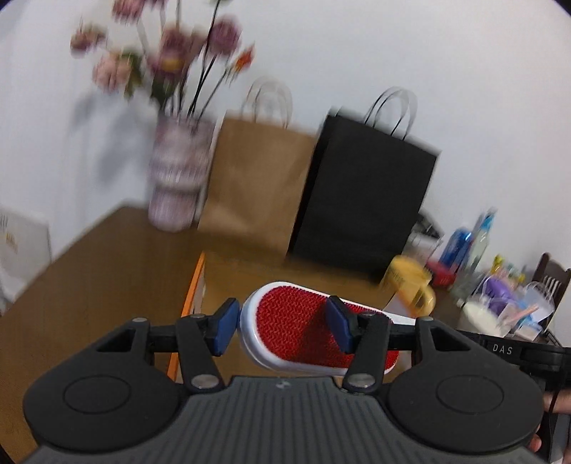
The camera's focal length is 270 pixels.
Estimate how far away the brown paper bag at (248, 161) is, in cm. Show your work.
Real size: about 20.6 cm
Opposite edges: (214, 152), (306, 176)
Apparent size = sqrt((306 - 214)^2 + (176 - 152)^2) = 95 px
Depth = focal length * real size / apparent size = 270 * 20.6 / 95 = 58.5 cm
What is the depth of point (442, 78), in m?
0.506
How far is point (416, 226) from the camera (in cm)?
57.8
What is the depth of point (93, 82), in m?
0.467
